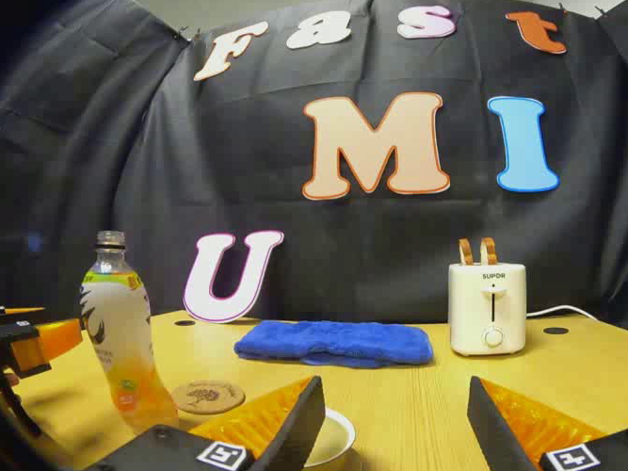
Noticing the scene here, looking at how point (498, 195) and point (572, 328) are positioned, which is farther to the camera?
point (498, 195)

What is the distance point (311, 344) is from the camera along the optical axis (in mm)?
462

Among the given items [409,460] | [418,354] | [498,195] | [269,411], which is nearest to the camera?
[269,411]

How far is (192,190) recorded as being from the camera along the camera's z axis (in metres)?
0.95

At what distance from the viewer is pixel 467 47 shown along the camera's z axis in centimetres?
75.8

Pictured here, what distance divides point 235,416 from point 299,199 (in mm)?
745

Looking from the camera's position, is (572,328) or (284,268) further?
(284,268)

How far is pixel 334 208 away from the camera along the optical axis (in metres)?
0.79

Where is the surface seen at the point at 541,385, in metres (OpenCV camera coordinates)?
(0.261, 0.212, 0.247)

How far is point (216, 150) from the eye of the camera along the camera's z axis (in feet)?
3.11

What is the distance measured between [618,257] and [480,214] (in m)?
0.39

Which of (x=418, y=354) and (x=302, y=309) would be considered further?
(x=302, y=309)

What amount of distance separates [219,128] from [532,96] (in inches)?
39.64

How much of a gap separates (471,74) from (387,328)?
2.820 feet

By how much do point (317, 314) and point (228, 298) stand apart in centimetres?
26.9

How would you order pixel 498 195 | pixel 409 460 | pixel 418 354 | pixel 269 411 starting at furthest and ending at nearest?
pixel 498 195
pixel 418 354
pixel 409 460
pixel 269 411

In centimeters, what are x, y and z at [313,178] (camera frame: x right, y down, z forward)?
(-0.8, -17.4, 81.4)

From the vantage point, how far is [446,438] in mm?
198

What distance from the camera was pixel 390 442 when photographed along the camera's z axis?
210 millimetres

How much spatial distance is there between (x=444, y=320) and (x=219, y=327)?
0.57 meters

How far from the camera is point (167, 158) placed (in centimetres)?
103.2

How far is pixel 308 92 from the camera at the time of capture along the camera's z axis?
0.87 meters

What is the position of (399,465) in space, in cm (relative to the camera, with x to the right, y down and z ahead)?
(4.9, 21.0, 17.1)
